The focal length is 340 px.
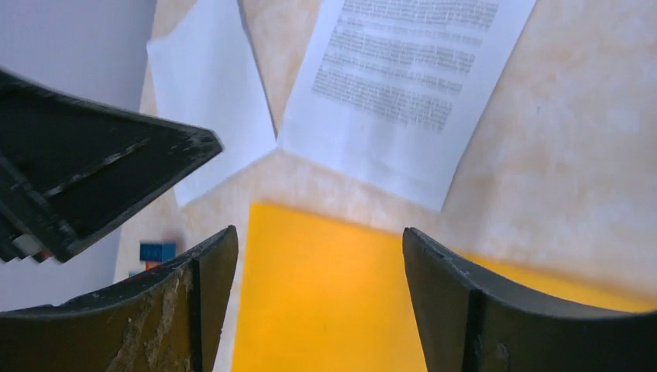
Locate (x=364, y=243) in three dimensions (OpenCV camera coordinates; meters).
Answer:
(0.035, 0.055, 0.330)

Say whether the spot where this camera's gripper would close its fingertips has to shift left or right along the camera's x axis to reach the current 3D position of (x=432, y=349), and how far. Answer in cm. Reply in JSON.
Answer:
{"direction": "right", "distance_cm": 3.8}

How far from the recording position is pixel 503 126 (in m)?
0.266

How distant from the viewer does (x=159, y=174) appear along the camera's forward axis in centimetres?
15.5

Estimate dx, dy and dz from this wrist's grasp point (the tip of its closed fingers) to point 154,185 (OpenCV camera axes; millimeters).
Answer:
(-76, -22, 4)

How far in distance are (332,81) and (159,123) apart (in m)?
0.239

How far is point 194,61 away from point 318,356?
44.4cm

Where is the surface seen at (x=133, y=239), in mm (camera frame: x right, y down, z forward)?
(-350, 91, 595)

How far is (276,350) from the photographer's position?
0.386m

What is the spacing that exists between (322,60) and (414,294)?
0.307 meters

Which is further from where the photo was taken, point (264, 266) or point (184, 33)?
point (184, 33)

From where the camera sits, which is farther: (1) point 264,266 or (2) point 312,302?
(1) point 264,266

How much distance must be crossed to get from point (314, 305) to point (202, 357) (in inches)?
10.48

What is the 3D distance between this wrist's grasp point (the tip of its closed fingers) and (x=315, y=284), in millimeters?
228

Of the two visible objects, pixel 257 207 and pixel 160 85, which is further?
pixel 160 85

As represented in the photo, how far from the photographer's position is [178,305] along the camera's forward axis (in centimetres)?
8.7

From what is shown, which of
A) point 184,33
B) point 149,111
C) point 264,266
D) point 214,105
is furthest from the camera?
point 149,111

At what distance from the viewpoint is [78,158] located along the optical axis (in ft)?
0.447

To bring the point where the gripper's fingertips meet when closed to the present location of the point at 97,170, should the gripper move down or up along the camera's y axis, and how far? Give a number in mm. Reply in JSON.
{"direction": "up", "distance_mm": 28}

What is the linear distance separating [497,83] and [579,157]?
3.27 inches

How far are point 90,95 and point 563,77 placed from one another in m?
0.682

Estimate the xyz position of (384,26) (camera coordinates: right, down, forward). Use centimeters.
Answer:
(5.5, -16.1, 33.1)

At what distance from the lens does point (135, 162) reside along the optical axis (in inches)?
5.87

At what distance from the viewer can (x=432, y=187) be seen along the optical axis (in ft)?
0.970

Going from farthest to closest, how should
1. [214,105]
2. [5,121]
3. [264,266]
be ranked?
[214,105] → [264,266] → [5,121]

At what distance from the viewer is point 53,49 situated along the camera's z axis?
1.732 ft

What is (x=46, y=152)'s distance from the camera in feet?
0.428
